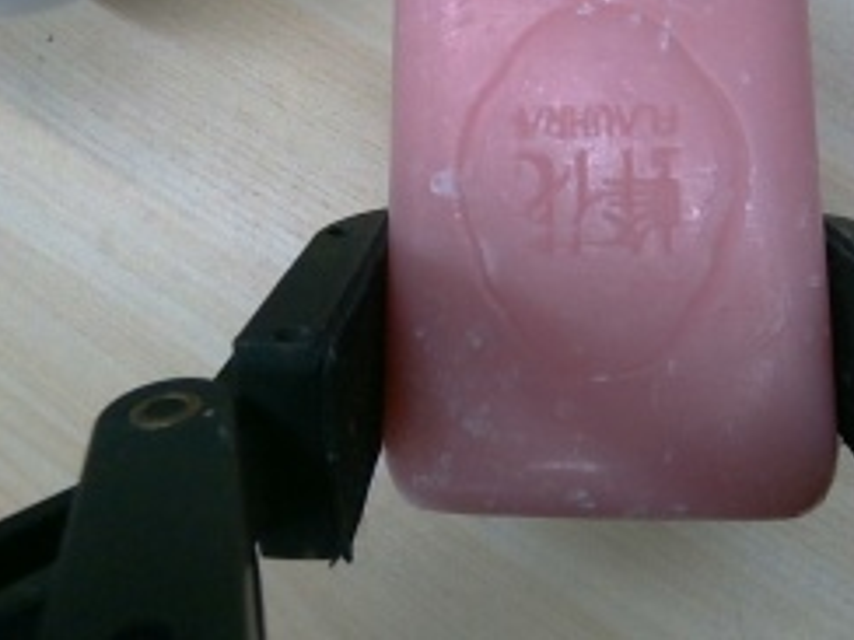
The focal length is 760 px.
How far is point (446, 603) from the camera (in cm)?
16.9
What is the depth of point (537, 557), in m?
0.165
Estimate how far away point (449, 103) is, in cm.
8.6
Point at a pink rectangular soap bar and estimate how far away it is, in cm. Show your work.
Location: (610, 372)
Opposite edges: (393, 204), (817, 204)
Size in the image = 817 − 393 = 424 px
Physical size ≈ 4.8 cm
Distance from the camera = focal length × physical size ÷ size in the image = 760 × 4.8 ÷ 424 = 8.6 cm
